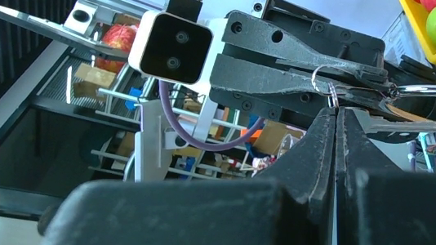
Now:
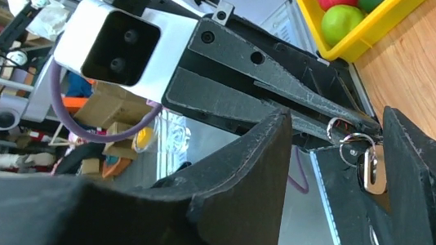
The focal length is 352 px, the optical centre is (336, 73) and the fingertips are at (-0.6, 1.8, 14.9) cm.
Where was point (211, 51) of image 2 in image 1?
[240, 39]
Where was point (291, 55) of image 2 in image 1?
[328, 32]
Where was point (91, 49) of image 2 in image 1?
[145, 50]
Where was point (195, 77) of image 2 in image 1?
[230, 62]
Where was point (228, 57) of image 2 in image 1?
[253, 42]
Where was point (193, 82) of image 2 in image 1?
[228, 66]
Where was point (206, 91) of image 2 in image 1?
[239, 72]
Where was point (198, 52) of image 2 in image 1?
[230, 43]
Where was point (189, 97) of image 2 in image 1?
[227, 80]
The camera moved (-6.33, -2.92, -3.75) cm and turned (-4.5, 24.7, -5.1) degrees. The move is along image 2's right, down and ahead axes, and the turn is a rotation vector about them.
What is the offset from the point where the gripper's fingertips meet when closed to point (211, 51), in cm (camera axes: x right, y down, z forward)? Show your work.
In image 1: (240, 39)
Lens distortion: small
Corrected for the turn = (240, 39) rotated by (4.5, -24.7, 5.1) degrees = (45, -21)
Disparity in x = 45 - 211 = -166 px
Pixels from centre = 45 - 336 = -291 px
Depth = (focal length × move right - pixels from centre × move ahead) / disparity = (352 × (-6.33) - (-291) × (-3.75)) / (-166) = (-2228.16 - 1091.25) / (-166) = -3319.41 / (-166) = 20.0 cm
Right of the camera = (x - centre x) × depth / focal length = (211 - 336) × 20.0 / 352 = -7.1 cm
Down from the camera = (y - centre y) × depth / focal length = (51 - 73) × 20.0 / 352 = -1.2 cm
Offset = (right, down, depth) - fingertips = (-7.1, -1.2, 20.0) - (-0.6, 1.8, 14.9) = (-6.5, -3.0, 5.1) cm
Between the fingers? no
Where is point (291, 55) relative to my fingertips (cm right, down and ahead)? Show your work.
In image 1: (328, 32)
Lens distortion: small
Corrected for the turn = (328, 32) rotated by (4.5, -24.7, 5.1) degrees = (169, -11)
Disparity in x = 169 - 291 = -122 px
Pixels from centre = 169 - 336 = -167 px
Depth = (focal length × move right - pixels from centre × move ahead) / disparity = (352 × (-6.33) - (-167) × (-3.75)) / (-122) = (-2228.16 - 626.25) / (-122) = -2854.41 / (-122) = 23.4 cm
Right of the camera = (x - centre x) × depth / focal length = (291 - 336) × 23.4 / 352 = -3.0 cm
Down from the camera = (y - centre y) × depth / focal length = (55 - 73) × 23.4 / 352 = -1.2 cm
Offset = (right, down, depth) - fingertips = (-3.0, -1.2, 23.4) - (-0.6, 1.8, 14.9) = (-2.4, -3.0, 8.5) cm
Between the fingers? no
